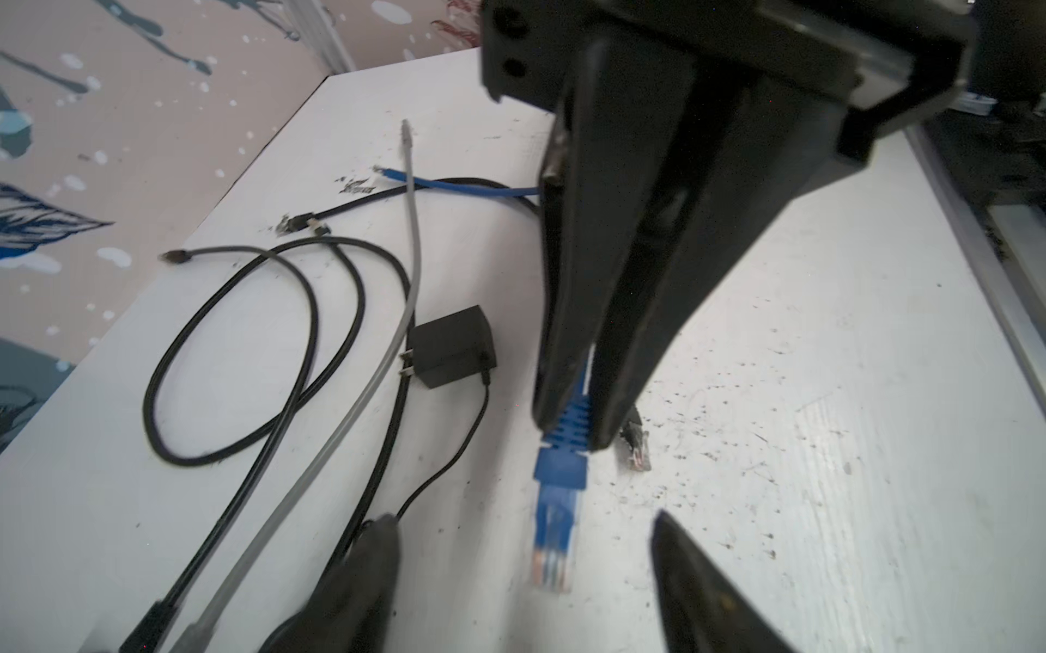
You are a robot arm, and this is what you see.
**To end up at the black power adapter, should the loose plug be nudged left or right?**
Left

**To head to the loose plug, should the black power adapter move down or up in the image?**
Down

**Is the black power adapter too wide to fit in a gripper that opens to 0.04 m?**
Yes

